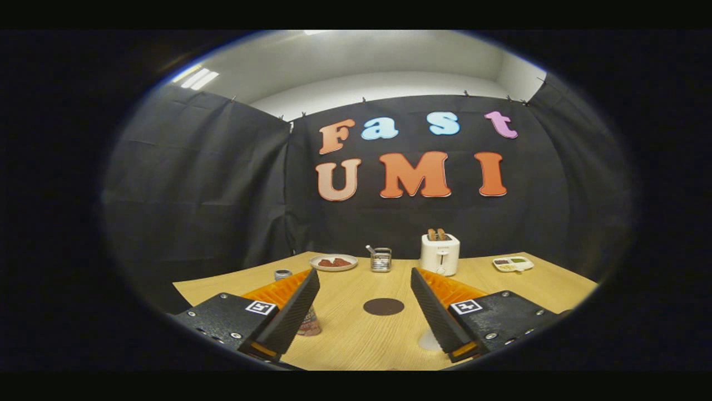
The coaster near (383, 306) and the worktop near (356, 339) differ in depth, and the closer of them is the worktop.
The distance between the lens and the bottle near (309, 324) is 27 cm.
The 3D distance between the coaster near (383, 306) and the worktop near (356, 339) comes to 15 cm.
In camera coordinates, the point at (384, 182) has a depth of 106 cm.
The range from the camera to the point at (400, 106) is 101 cm.
